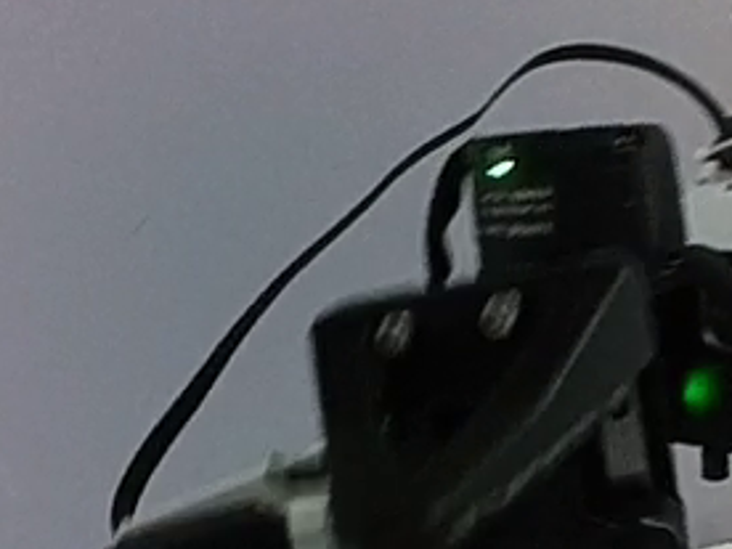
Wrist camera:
[INFO] shallower of the surface at (x=224, y=25) and the surface at (x=579, y=531): the surface at (x=579, y=531)
[INFO] viewer distance to the surface at (x=537, y=526): 7.0 inches
[INFO] camera-to-surface at (x=603, y=308) distance: 7.1 inches
[INFO] the surface at (x=486, y=83) camera distance: 27.6 inches
[INFO] straight-line distance the surface at (x=537, y=526) to the surface at (x=603, y=308): 1.8 inches
[INFO] real distance the surface at (x=364, y=33) to the surface at (x=587, y=59): 6.9 inches
[INFO] the surface at (x=364, y=33) camera distance: 27.4 inches
